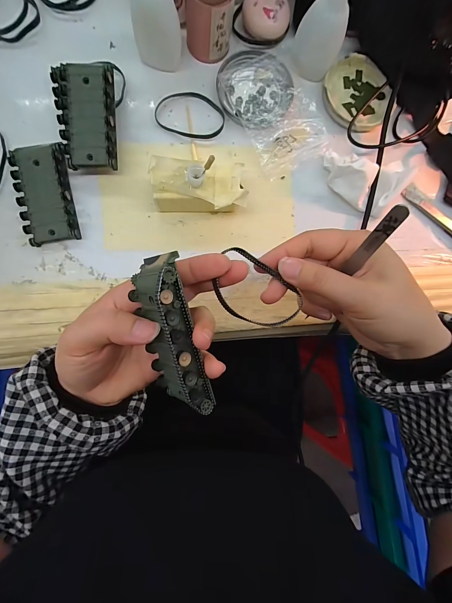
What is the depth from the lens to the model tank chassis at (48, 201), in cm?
25.0
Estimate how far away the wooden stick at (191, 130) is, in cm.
27.3
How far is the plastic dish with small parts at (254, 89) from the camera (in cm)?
27.7
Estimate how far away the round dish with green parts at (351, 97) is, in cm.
28.9
